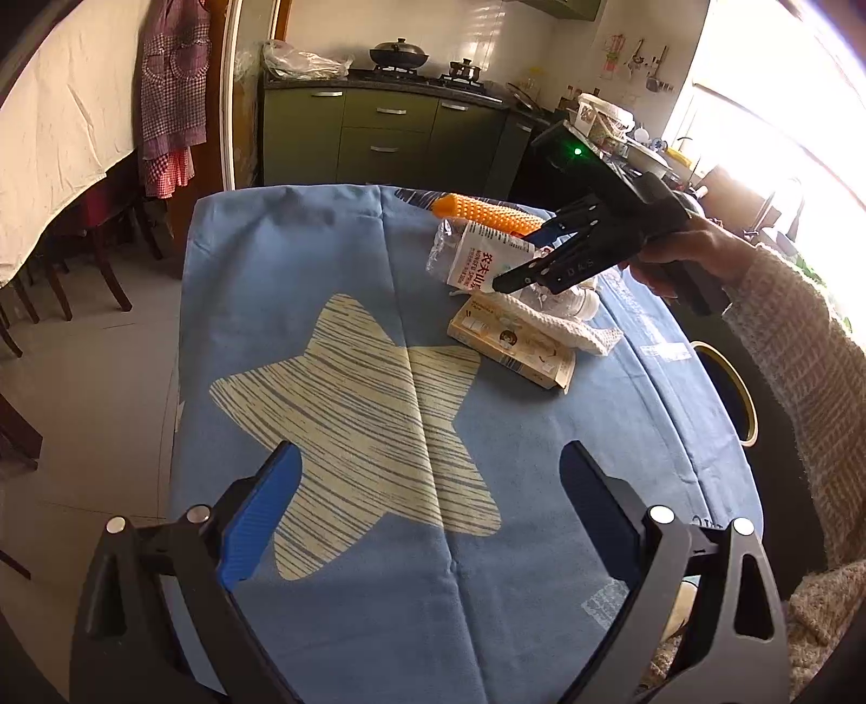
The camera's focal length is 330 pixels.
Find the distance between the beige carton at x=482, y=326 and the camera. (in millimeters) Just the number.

282

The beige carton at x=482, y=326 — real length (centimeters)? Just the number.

11.5

